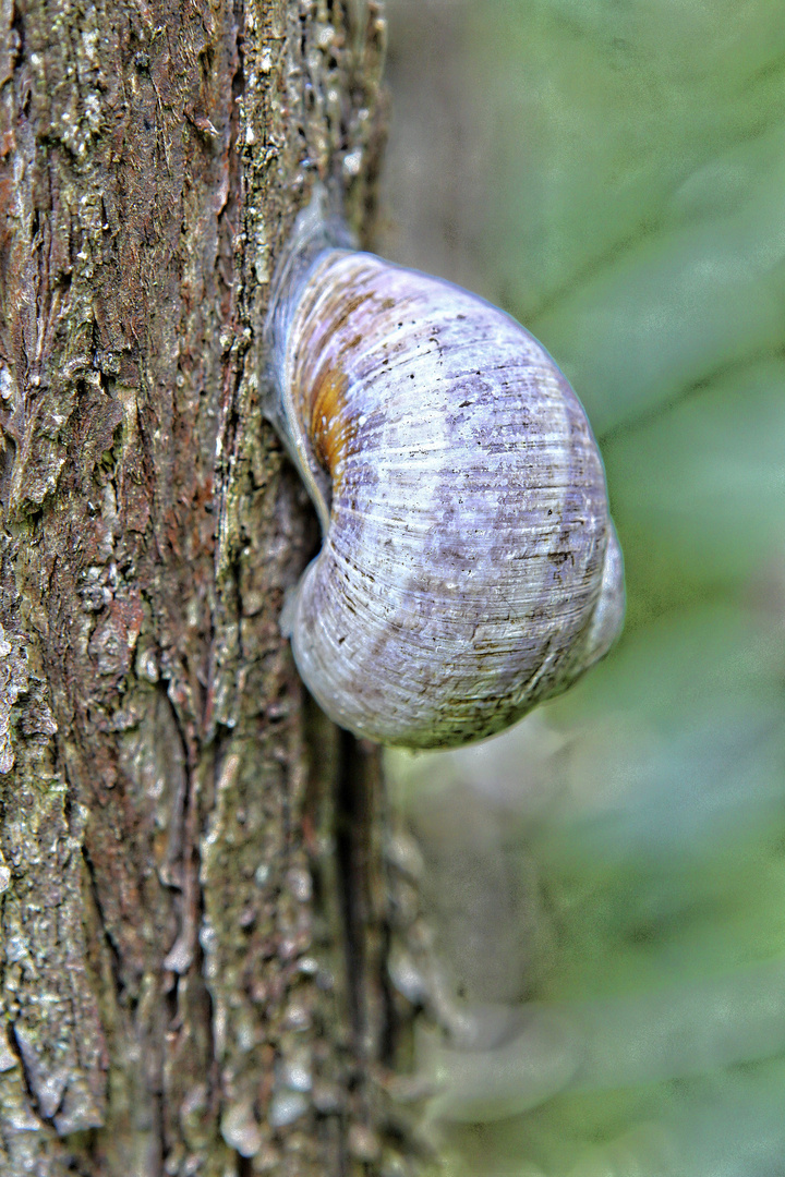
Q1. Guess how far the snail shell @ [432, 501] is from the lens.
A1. 0.061 m.

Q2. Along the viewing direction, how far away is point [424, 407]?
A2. 0.062 m.

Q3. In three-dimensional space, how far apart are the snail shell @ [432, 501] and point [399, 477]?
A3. 0.003 m.

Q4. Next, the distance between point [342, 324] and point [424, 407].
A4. 0.012 m.

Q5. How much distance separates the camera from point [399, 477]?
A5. 0.062 m.

